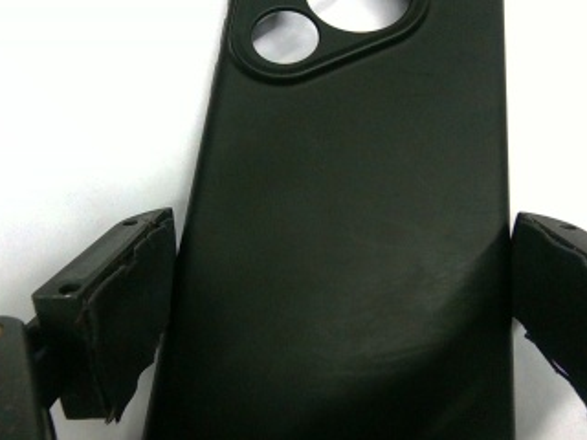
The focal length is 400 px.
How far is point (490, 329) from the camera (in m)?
0.083
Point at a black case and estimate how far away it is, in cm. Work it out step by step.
Position in the image: (338, 338)
Endpoints: (188, 219), (507, 219)
Size in the image = 507 - 188 = 319 px
True size: about 7.2 cm
Distance from the camera = focal length * true size / size in the image = 400 * 7.2 / 319 = 9.0 cm
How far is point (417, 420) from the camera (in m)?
0.082
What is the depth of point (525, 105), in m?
0.110
